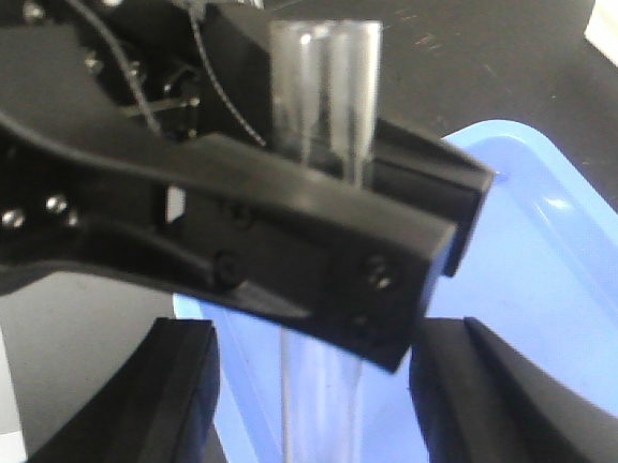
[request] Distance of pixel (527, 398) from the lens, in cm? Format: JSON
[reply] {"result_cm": 7.9}
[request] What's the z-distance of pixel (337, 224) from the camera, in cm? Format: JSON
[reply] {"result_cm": 7.7}
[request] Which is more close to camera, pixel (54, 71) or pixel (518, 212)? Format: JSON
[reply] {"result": "pixel (54, 71)"}
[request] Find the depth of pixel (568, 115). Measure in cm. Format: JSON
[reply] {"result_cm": 40.5}
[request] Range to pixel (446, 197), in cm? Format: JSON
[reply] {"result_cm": 11.2}
